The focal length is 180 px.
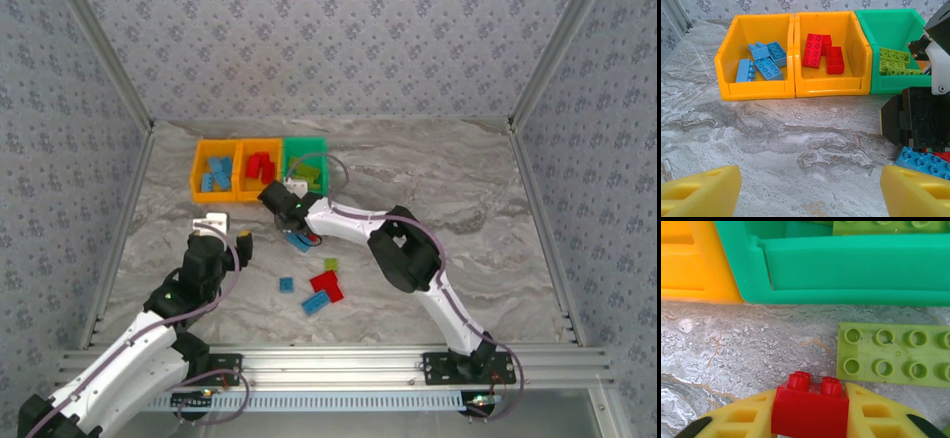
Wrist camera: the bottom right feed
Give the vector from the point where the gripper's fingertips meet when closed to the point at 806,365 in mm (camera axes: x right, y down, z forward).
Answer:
(-1, -14, 14)

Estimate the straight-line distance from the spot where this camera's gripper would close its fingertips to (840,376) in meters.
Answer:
0.020

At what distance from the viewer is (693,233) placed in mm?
65

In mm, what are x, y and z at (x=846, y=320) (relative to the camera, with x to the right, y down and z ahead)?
(25, -5, 107)

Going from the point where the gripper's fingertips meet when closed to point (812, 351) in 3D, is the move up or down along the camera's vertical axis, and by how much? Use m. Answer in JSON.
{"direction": "up", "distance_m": 0.022}

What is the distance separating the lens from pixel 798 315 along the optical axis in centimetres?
11.2

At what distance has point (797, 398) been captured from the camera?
2.98 inches

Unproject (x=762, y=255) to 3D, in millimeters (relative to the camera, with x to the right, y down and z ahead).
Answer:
(-17, -28, 67)

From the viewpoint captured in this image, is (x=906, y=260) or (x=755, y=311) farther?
(x=755, y=311)

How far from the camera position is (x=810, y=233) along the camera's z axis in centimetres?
11.4

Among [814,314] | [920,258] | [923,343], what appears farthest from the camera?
[814,314]

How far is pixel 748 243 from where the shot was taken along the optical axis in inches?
2.54

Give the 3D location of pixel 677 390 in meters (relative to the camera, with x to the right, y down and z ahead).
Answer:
(-0.087, 0.041, 0.117)

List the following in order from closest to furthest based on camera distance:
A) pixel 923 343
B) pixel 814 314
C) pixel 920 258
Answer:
pixel 920 258, pixel 923 343, pixel 814 314

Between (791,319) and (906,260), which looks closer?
(906,260)

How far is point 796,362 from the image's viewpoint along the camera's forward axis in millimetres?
109

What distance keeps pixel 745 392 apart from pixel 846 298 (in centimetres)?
8.5

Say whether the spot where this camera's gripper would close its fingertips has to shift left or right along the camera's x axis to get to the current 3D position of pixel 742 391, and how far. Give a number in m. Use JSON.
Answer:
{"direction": "left", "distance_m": 0.041}

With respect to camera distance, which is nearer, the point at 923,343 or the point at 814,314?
the point at 923,343

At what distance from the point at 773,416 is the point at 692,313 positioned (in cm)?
9.9

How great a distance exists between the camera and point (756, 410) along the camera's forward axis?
7.0cm

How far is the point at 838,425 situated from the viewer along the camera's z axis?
7.3 centimetres

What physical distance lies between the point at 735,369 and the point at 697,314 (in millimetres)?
48

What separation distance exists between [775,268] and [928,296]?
6.4 centimetres

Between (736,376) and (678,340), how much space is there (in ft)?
0.164

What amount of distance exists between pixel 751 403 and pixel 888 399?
2.26 inches

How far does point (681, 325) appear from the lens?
0.401 ft
